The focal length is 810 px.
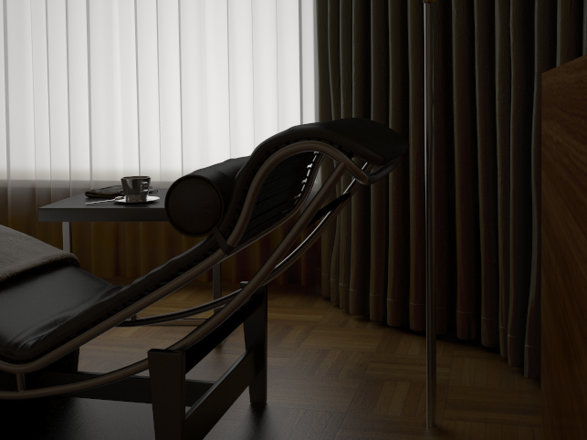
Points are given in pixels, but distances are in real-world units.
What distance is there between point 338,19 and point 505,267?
3.95 ft

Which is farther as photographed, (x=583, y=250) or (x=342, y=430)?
(x=342, y=430)

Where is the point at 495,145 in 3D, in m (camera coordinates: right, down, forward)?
(0.65, -0.24, 2.59)

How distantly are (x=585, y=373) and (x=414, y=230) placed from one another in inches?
76.0

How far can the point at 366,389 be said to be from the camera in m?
2.41

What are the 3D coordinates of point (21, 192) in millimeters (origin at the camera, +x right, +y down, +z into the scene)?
(-1271, -132, 3782)

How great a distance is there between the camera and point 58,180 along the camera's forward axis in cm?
374

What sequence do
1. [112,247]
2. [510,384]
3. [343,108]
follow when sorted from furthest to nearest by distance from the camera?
1. [112,247]
2. [343,108]
3. [510,384]

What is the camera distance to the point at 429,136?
202 centimetres

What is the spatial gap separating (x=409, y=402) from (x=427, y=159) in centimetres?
71

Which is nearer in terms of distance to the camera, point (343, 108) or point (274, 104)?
point (343, 108)

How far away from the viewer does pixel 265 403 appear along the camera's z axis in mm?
2308

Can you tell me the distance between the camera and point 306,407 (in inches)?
89.6

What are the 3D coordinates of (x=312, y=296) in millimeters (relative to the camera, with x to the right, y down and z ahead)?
(82, 323, 3496)

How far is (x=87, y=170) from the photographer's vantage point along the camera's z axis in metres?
3.73

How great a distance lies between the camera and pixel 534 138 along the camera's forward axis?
2.31 metres

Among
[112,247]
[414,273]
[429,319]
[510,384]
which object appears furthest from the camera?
[112,247]

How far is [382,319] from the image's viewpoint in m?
3.03

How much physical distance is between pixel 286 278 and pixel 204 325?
73.5 inches

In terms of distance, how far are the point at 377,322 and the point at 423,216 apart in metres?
0.49

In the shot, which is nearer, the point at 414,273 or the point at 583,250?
the point at 583,250

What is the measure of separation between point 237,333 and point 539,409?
114 centimetres

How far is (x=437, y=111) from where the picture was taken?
2.72 meters
